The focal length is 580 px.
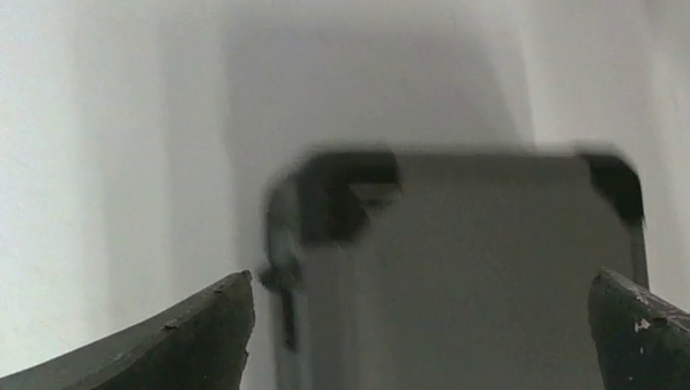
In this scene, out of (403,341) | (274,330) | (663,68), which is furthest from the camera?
(663,68)

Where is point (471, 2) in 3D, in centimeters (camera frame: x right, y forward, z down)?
(9.8, 43.3, -14.7)

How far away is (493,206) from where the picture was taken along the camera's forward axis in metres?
0.295

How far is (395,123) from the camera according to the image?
39.7 cm

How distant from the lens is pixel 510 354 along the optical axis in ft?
0.944

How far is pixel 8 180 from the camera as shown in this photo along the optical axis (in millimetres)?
315

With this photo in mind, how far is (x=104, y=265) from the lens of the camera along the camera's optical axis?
32.5 centimetres

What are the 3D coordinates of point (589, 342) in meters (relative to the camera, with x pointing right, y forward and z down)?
(0.138, 0.307, 0.084)

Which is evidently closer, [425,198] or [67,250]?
[425,198]

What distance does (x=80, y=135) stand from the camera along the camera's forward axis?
1.080 ft

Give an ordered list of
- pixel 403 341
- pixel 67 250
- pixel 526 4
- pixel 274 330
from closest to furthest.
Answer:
pixel 403 341 < pixel 67 250 < pixel 274 330 < pixel 526 4

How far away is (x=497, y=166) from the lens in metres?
0.299

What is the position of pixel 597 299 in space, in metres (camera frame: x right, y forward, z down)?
(0.062, 0.134, 0.026)

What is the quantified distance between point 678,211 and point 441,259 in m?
0.332

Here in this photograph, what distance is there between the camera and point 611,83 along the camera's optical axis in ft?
1.562

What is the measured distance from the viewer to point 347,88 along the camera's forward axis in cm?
38.7

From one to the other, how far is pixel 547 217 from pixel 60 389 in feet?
0.891

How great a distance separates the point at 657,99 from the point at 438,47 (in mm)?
232

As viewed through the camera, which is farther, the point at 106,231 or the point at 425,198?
the point at 106,231

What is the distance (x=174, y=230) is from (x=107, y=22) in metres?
0.121

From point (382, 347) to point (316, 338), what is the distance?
0.105 feet

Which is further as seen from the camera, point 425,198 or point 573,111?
point 573,111

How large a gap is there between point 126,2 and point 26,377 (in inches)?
11.75
